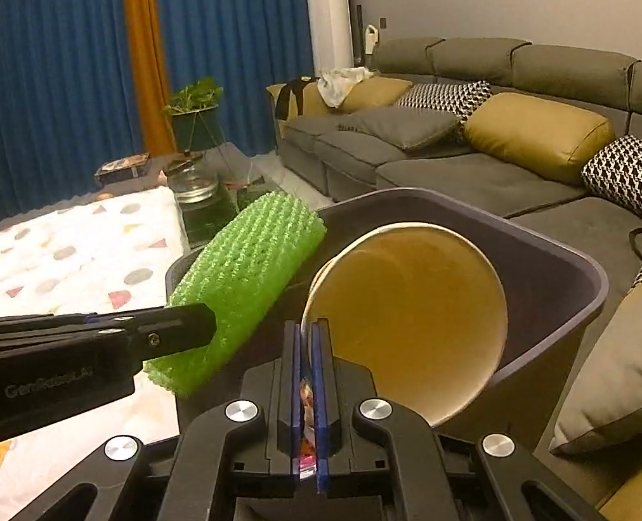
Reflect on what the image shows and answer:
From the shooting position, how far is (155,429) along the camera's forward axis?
20.4 cm

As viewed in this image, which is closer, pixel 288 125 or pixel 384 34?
pixel 288 125

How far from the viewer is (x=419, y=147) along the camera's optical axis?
1.579m

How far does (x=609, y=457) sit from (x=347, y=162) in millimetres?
1556

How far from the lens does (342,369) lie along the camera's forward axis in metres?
0.101

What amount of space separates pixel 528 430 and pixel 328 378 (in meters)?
0.174

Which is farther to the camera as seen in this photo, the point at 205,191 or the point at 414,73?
the point at 414,73

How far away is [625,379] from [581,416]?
0.224ft

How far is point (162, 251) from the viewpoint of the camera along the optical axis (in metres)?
0.409

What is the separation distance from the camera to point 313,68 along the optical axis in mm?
3163

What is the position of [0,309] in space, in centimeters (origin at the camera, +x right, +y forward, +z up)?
(-34.1, 31.5, -5.9)

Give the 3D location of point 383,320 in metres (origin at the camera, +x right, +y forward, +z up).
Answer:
(0.025, 0.157, -0.024)

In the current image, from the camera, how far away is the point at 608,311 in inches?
23.08

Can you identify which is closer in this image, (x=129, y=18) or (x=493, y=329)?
(x=493, y=329)

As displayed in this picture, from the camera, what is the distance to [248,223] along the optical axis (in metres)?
0.203

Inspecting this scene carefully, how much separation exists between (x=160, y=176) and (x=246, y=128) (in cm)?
203.8

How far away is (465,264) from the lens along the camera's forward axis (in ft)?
0.460

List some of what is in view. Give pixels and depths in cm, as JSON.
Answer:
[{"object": "white-and-orange printed paper cup", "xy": [409, 319], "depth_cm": 15.6}]
